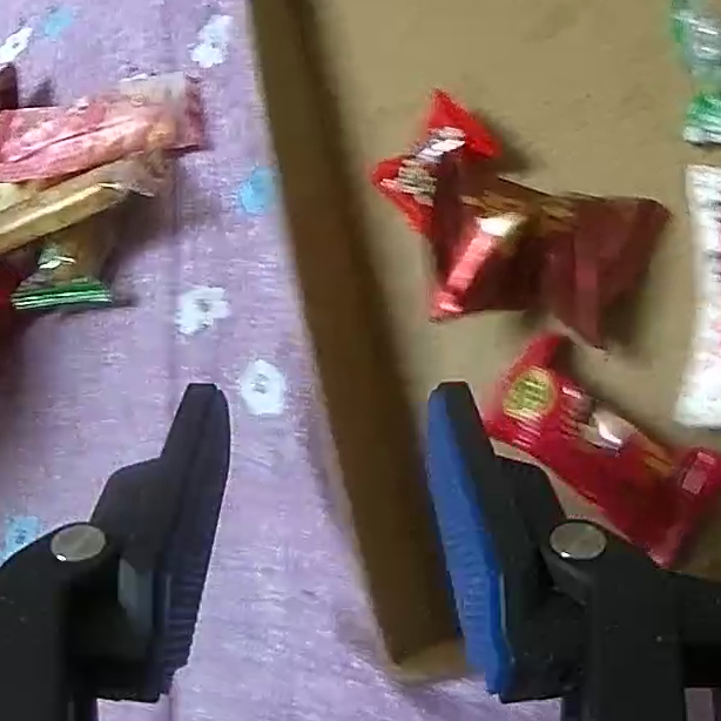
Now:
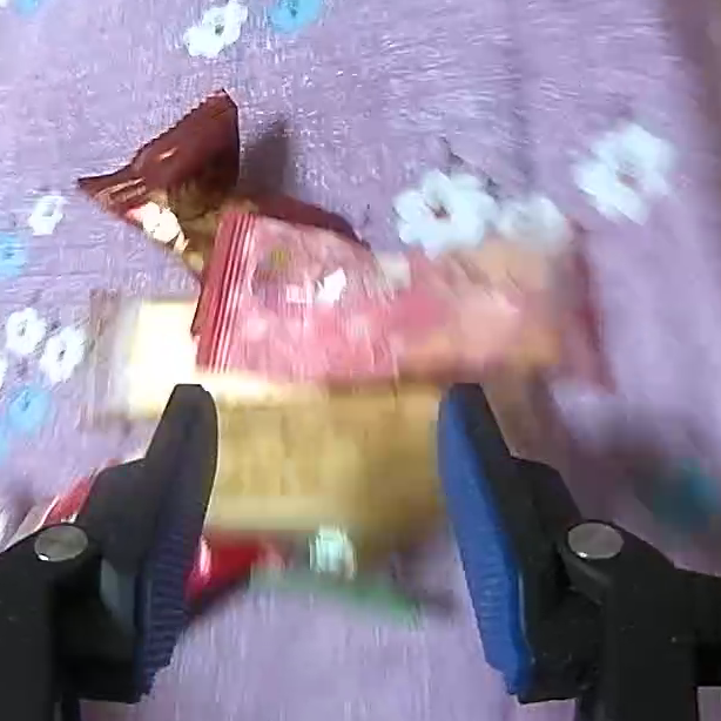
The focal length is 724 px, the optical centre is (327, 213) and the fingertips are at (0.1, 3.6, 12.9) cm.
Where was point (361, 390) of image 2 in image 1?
[70, 177]
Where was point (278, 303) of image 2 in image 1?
[27, 140]
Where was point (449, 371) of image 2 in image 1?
[115, 155]
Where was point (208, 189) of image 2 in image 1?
out of view
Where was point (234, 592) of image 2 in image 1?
[16, 333]
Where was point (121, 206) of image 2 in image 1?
out of view
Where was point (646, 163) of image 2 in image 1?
[222, 31]
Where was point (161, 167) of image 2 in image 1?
out of view
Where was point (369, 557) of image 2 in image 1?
[76, 260]
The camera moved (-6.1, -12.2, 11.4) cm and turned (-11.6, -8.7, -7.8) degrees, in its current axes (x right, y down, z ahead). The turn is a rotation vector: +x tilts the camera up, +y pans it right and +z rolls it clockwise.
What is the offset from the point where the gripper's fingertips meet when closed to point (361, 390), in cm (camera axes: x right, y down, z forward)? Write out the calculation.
Match in image 1: (70, 177)
Lens distortion: small
Corrected for the turn = (70, 177) rotated by (11.6, 8.7, 7.8) degrees = (199, 4)
Disparity in y = 4 - 390 = -386 px
Pixels from centre = 4 - 213 = -209 px
Depth = (focal length * move down - pixels from centre * move ahead) / disparity = (724 * (-12.2) - (-209) * 11.4) / (-386) = (-8832.8 - (-2382.6)) / (-386) = -6450.2 / (-386) = 16.7 cm
Right of the camera = (x - centre x) * depth / focal length = (361 - 327) * 16.7 / 724 = 0.8 cm
Down from the camera = (y - centre y) * depth / focal length = (390 - 213) * 16.7 / 724 = 4.1 cm
Offset = (right, down, depth) - fingertips = (0.8, 4.1, 16.7) - (0.1, 3.6, 12.9) = (0.7, 0.5, 3.8) cm
If I closed now, would that point be between the fingertips? no
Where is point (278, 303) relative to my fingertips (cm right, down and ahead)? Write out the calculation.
Match in image 1: (27, 140)
Lens distortion: significant, but it mostly cancels in the depth
Corrected for the turn = (27, 140) rotated by (11.6, 8.7, 7.8) degrees = (161, -39)
Disparity in y = -39 - 303 = -342 px
Pixels from centre = -39 - 213 = -252 px
Depth = (focal length * move down - pixels from centre * move ahead) / disparity = (724 * (-12.2) - (-252) * 11.4) / (-342) = (-8832.8 - (-2872.8)) / (-342) = -5960 / (-342) = 17.4 cm
Right of the camera = (x - centre x) * depth / focal length = (278 - 327) * 17.4 / 724 = -1.2 cm
Down from the camera = (y - centre y) * depth / focal length = (303 - 213) * 17.4 / 724 = 2.2 cm
Offset = (right, down, depth) - fingertips = (-1.2, 2.2, 17.4) - (0.1, 3.6, 12.9) = (-1.3, -1.4, 4.5) cm
If I closed now, would that point be between the fingertips? no
